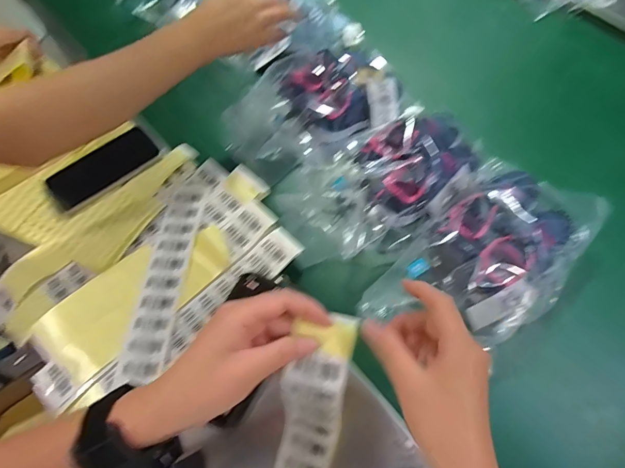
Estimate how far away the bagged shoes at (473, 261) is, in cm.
49.1
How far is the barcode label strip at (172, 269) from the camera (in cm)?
50.2
